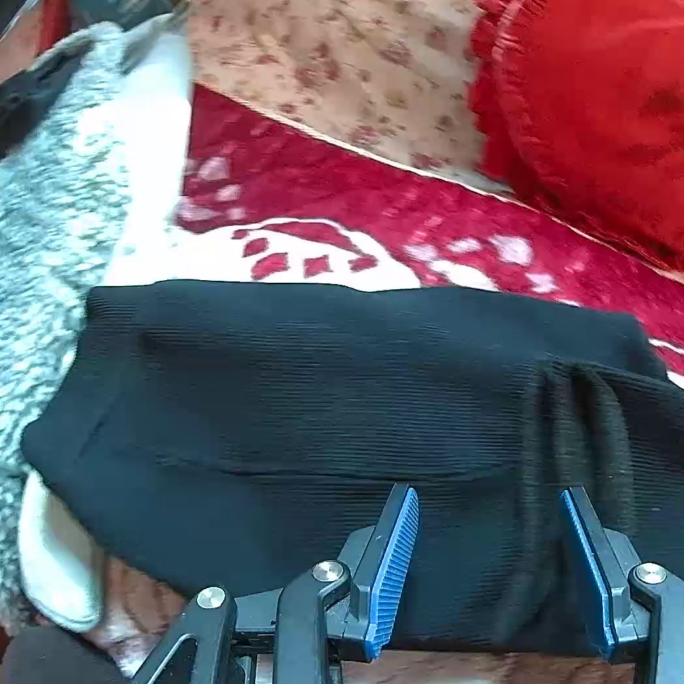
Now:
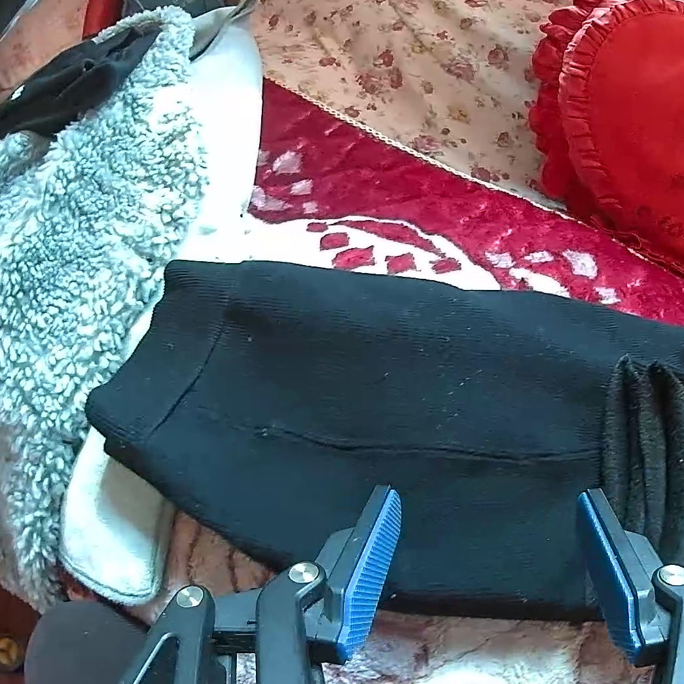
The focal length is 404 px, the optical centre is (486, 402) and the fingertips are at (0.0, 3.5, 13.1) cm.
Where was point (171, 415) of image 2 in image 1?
[86, 450]
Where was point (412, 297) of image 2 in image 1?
[318, 304]
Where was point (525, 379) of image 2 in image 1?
[426, 389]
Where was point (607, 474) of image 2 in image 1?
[522, 493]
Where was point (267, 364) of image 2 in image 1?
[175, 389]
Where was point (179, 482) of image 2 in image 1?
[101, 517]
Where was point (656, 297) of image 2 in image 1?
[602, 280]
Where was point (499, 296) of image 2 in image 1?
[412, 295]
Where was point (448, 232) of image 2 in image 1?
[371, 227]
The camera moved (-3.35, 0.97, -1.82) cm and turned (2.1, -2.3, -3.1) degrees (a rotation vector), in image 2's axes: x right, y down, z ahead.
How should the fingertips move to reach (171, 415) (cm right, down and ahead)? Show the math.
Match in image 1: (86, 450)
Lens distortion: too large to triangulate
Estimated depth ≈ 12.9 cm
Right of the camera ≈ -12.9 cm
Down from the camera ≈ 0.5 cm
From the fingertips = (right, down, depth) − fingertips = (-12.9, 0.5, 12.9) − (0.0, 3.5, 13.1) = (-12.9, -3.0, -0.2) cm
If I closed now, would that point be between the fingertips? no
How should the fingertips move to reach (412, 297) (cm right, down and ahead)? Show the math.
Match in image 1: (318, 304)
Lens distortion: too large to triangulate
Estimated depth ≈ 18.0 cm
Right of the camera ≈ -3.4 cm
Down from the camera ≈ -4.9 cm
From the fingertips = (right, down, depth) − fingertips = (-3.4, -4.9, 18.0) − (0.0, 3.5, 13.1) = (-3.4, -8.4, 4.9) cm
If I closed now, would that point be between the fingertips? no
